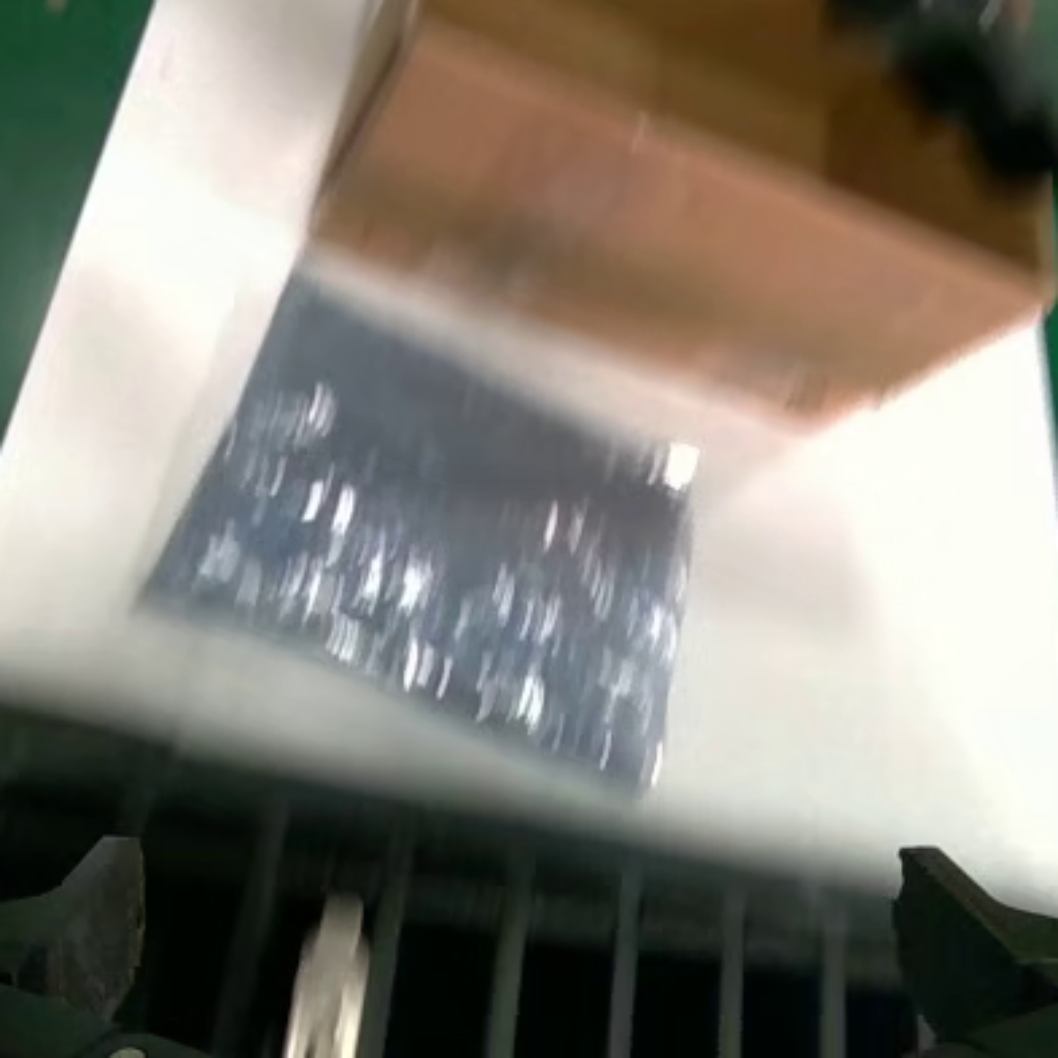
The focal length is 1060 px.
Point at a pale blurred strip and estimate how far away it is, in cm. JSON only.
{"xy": [313, 981], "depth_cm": 29.7}
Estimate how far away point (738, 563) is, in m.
0.55
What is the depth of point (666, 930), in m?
0.34
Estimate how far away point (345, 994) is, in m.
0.30
